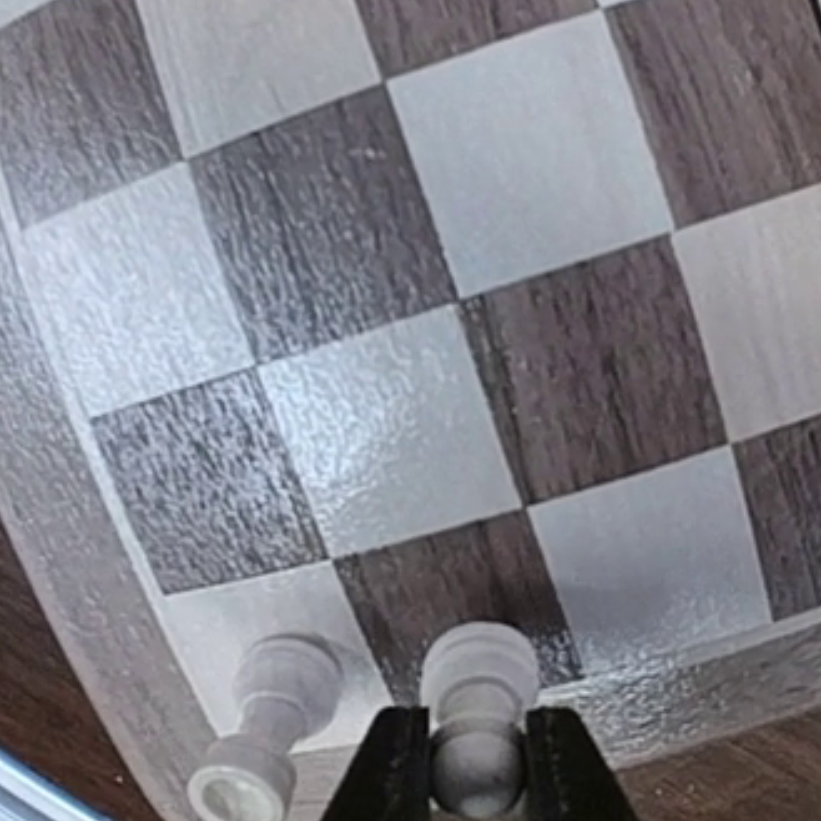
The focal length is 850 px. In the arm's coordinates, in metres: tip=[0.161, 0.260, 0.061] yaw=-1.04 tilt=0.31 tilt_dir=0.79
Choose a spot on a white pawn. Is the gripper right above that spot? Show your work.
White pawn: pixel (482, 670)
Spot straight below the gripper: (478, 748)
Offset right in the picture ~ 0.000 m
Offset up in the picture ~ 0.004 m
Picture right, in the arm's axes = (cos(yaw), sin(yaw)) = (cos(-1.04), sin(-1.04)) = (0.506, -0.862)
Picture up, in the arm's axes = (-sin(yaw), cos(yaw)) = (0.862, 0.506)
Move = offset right * picture right + offset up * picture up = 0.000 * (0.506, -0.862) + 0.004 * (0.862, 0.506) = (0.003, 0.002) m
New position = tip + move = (0.161, 0.260) + (0.003, 0.002) = (0.164, 0.262) m
Distance to move = sqrt(0.003**2 + 0.002**2) = 0.004 m
Lined up (within 0.02 m)? 0.004 < 0.02, so yes
